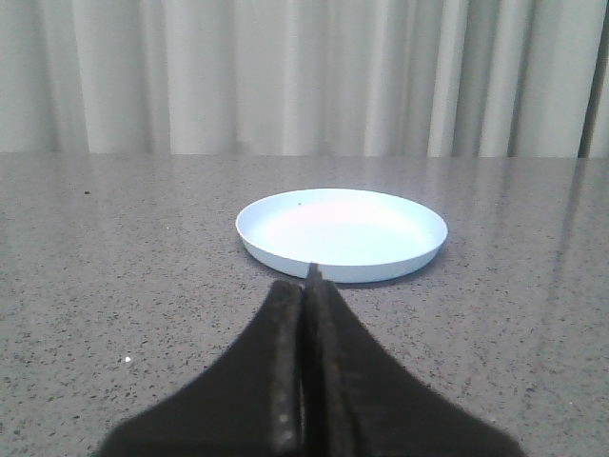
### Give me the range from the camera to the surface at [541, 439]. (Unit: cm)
around 21.1cm

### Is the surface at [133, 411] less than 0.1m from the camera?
no

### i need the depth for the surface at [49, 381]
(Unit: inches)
around 9.6in

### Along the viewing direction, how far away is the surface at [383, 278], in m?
around 0.343m

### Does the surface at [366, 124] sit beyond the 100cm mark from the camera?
no

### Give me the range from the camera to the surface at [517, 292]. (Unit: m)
around 0.336m

